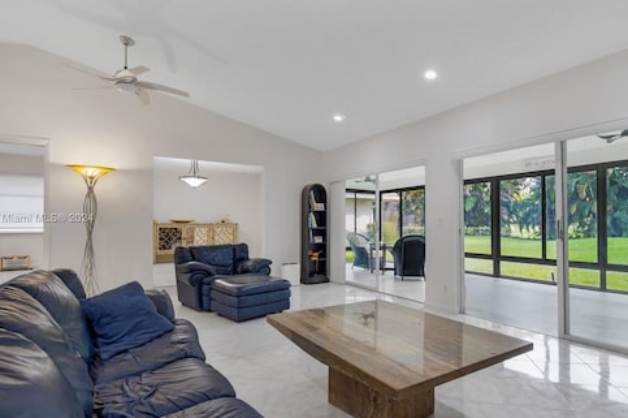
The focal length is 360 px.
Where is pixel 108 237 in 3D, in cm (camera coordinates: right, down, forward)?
(-312, 45, 578)

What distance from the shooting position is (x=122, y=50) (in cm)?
482

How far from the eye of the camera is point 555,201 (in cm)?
364

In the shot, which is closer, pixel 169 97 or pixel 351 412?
pixel 351 412

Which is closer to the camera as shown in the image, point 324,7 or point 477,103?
point 324,7

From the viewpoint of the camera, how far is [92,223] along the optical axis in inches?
222

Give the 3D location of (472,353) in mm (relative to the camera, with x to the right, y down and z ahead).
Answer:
(893, 809, 1923)

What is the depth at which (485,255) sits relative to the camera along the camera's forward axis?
23.5 ft

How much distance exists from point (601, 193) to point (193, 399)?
393cm

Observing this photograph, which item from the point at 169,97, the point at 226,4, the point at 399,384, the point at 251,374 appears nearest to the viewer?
the point at 399,384

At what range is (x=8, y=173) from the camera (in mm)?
7997

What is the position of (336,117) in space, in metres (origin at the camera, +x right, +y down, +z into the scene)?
(0.38, -1.46, 5.83)

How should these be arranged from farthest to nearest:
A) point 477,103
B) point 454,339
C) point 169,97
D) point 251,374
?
point 169,97 > point 477,103 > point 251,374 > point 454,339

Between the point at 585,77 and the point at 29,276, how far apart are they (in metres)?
4.66

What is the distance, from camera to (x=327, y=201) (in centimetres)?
743

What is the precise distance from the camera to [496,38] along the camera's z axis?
3.18m

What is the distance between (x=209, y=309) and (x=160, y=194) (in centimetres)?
357

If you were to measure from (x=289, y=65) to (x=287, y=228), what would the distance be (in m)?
3.53

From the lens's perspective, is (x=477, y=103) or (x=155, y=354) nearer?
(x=155, y=354)

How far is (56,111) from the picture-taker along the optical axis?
551 centimetres

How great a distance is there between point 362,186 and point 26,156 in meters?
7.15

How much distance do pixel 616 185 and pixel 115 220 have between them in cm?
653

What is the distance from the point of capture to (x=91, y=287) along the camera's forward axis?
18.4 ft
